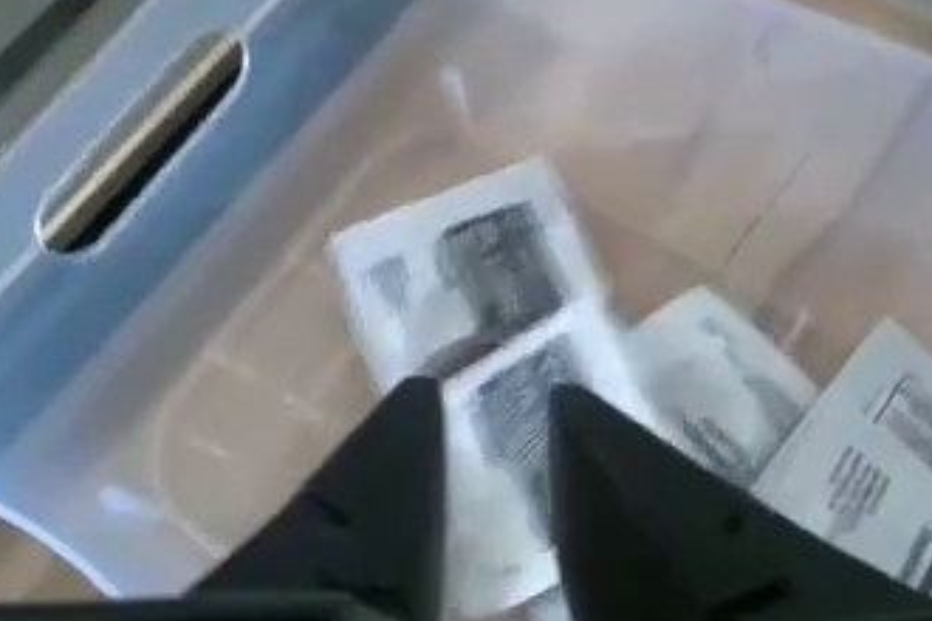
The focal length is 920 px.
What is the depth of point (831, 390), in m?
0.169
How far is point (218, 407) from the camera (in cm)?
21.8
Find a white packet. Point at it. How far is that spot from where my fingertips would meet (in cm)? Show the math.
Where the fingertips would meet: at (505, 421), depth ~ 11.0 cm
White packet: at (730, 385), depth ~ 16.3 cm
Ahead = object depth - fingertip depth = 16.3 - 11.0 = 5.3 cm
Right of the fingertips ~ 4.5 cm
Down from the fingertips ~ 0.3 cm
Straight-line distance = sqrt(ahead**2 + right**2 + down**2) = sqrt(5.3**2 + 4.5**2 + 0.3**2) = 7.0 cm
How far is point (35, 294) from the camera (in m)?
0.178
